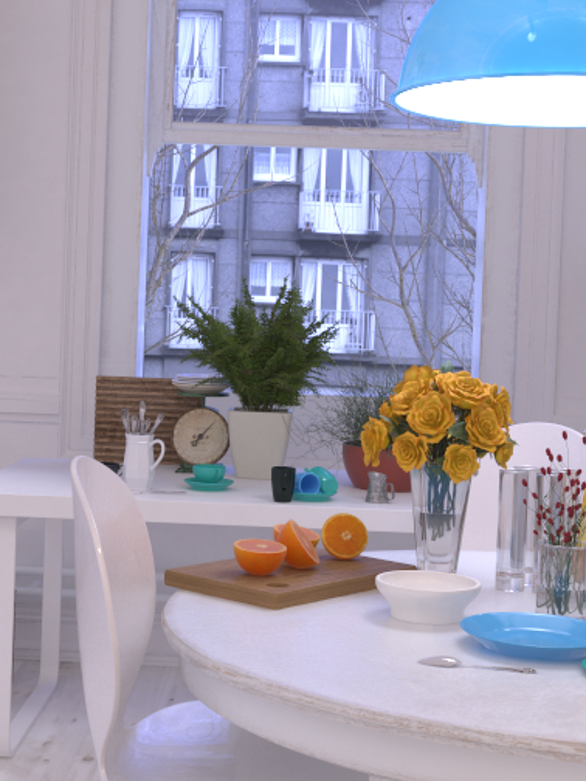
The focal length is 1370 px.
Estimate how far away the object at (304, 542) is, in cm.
215.4
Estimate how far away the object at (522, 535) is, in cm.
215.8
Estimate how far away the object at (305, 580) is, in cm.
213.0
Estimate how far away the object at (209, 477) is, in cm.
328.1
